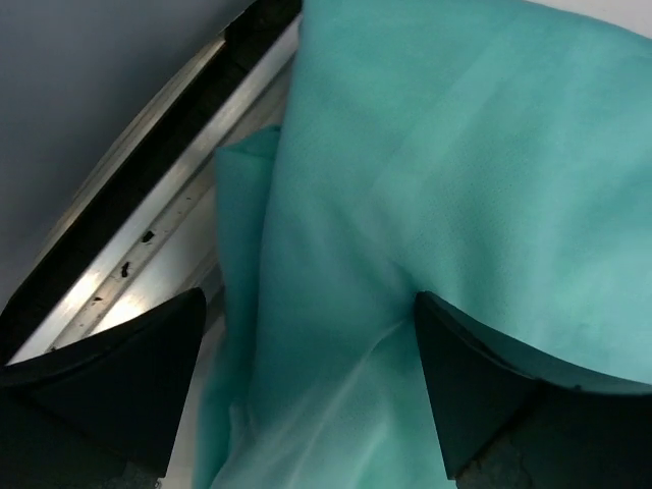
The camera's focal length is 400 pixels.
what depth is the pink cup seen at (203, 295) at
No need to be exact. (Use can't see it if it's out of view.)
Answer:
can't see it
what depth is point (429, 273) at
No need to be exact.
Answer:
approx. 14 centimetres
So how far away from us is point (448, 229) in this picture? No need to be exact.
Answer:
approx. 14 centimetres
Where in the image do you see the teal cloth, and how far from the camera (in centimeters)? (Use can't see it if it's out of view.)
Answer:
(428, 153), 14 centimetres
